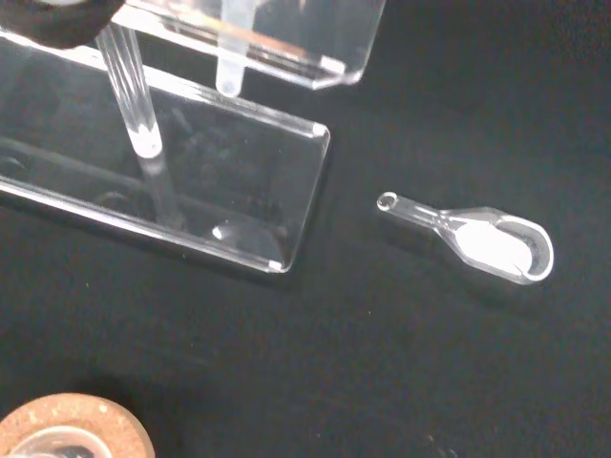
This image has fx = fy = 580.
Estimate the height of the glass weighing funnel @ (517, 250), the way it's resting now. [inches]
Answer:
0.8 inches
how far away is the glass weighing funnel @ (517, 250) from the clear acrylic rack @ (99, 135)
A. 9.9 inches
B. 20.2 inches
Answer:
A
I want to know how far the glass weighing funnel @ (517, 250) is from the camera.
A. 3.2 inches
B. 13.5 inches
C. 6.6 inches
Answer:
B
